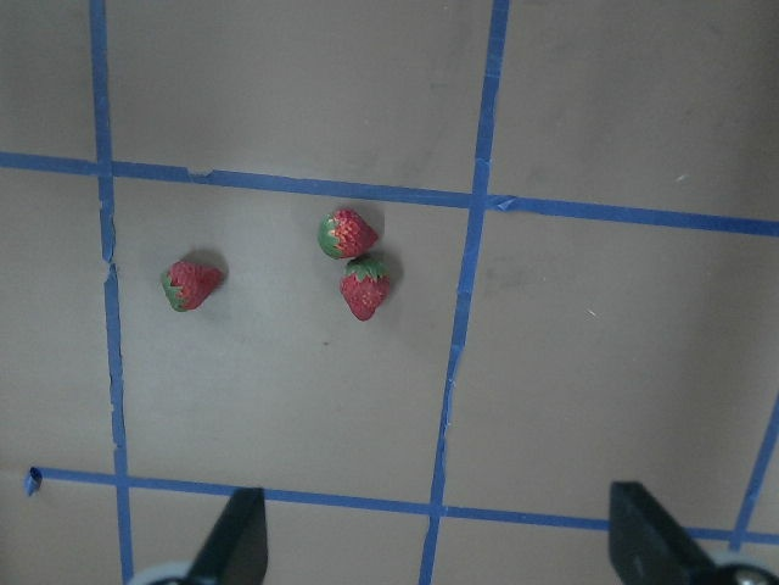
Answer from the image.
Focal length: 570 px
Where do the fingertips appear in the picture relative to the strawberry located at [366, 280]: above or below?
Below.

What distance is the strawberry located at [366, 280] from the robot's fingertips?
20.7 centimeters.

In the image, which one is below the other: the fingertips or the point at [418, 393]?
The fingertips.

